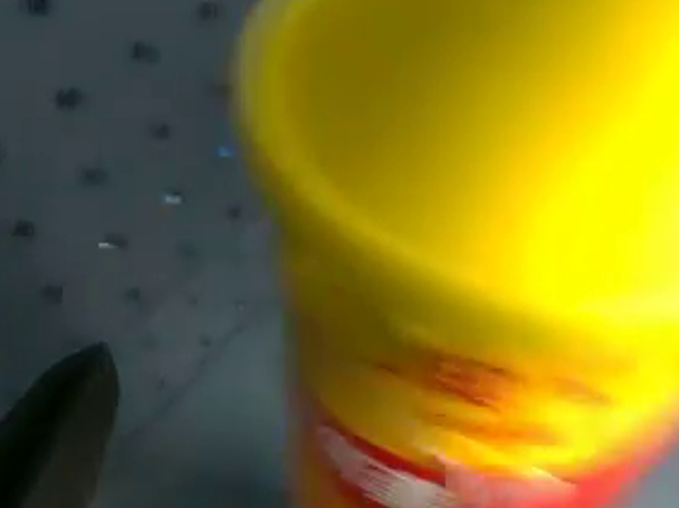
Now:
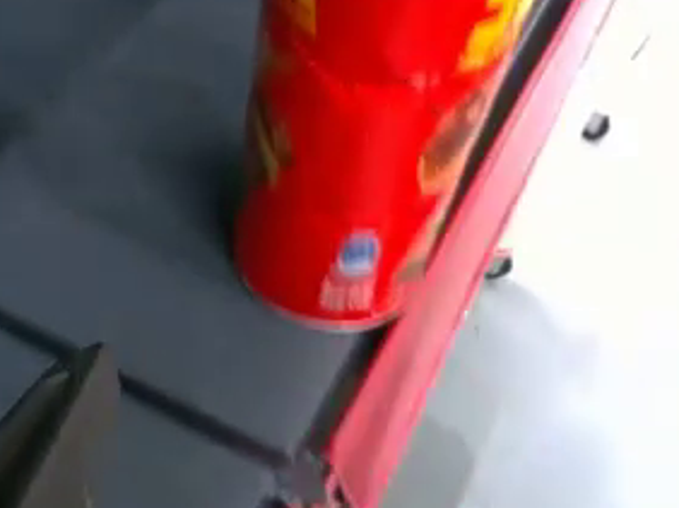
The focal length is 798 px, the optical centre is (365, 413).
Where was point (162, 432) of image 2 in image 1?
out of view
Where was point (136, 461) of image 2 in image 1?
out of view
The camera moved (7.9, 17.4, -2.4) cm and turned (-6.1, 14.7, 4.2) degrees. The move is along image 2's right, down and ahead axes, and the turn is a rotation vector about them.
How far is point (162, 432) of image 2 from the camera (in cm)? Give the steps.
Same point in image 1: out of view, so can't triangulate
Estimated depth ~ 23.4 cm
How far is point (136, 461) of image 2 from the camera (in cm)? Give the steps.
Same point in image 1: out of view, so can't triangulate
Estimated depth ~ 22.8 cm
